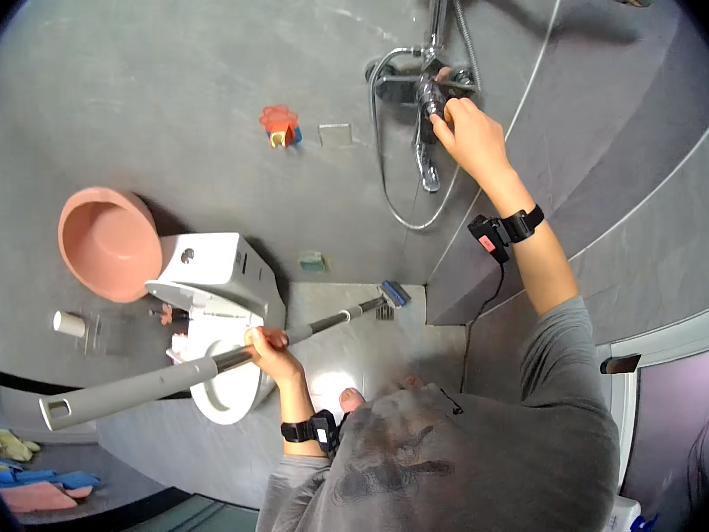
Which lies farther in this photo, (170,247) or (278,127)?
(170,247)

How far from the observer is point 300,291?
1.421 meters

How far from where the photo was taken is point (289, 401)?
1.206 ft

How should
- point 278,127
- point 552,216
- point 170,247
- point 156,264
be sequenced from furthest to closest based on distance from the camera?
point 170,247 → point 156,264 → point 278,127 → point 552,216

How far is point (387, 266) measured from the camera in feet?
3.964

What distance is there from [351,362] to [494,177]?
1117 millimetres

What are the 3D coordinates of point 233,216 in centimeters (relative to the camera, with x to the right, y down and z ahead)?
(-40.4, -16.5, 84.0)

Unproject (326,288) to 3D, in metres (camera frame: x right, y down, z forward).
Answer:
(-0.144, 0.114, 1.407)

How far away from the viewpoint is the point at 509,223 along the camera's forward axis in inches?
11.71

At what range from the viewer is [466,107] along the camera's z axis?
11.05 inches

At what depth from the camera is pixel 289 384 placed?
1.205 feet

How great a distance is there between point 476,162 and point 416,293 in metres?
1.134

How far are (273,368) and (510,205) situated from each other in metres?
0.379

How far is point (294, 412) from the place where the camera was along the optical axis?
36.5 cm

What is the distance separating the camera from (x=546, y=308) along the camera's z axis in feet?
0.930

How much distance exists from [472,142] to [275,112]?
380 mm

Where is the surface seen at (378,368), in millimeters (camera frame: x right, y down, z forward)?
(112, 480, 1211)

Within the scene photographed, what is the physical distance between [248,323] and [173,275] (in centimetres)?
36.5

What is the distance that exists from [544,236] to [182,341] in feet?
4.064

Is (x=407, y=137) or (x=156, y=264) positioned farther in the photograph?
(x=156, y=264)

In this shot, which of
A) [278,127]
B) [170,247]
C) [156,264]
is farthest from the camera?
[170,247]

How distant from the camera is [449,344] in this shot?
121.0cm
